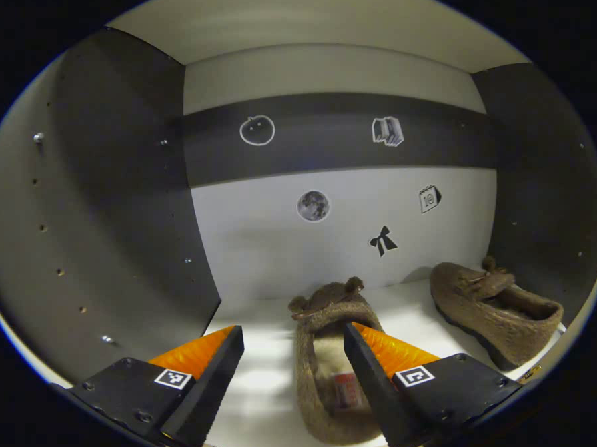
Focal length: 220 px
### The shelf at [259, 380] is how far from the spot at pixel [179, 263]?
About 17.4 cm.

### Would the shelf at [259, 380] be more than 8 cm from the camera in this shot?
Yes.

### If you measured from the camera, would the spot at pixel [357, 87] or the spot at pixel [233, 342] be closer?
The spot at pixel [233, 342].

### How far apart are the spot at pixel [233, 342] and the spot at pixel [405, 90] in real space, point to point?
About 36.8 cm.

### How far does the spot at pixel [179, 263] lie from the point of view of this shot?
About 21.9 cm.

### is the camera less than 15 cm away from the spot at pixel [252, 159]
No.

